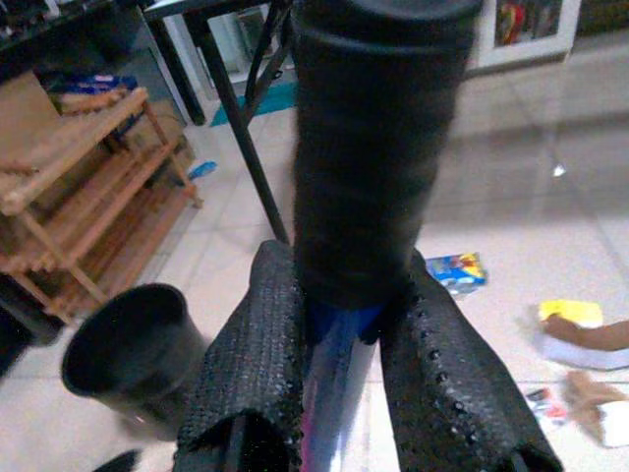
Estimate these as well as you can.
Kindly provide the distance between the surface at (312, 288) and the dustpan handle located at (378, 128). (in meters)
~0.033 m

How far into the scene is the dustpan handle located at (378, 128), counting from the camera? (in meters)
~0.054 m

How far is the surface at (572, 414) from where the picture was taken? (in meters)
~0.698 m

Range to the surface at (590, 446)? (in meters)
~0.660 m

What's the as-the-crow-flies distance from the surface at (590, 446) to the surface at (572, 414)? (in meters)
~0.051 m

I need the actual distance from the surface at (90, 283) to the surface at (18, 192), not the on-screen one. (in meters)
~0.275 m

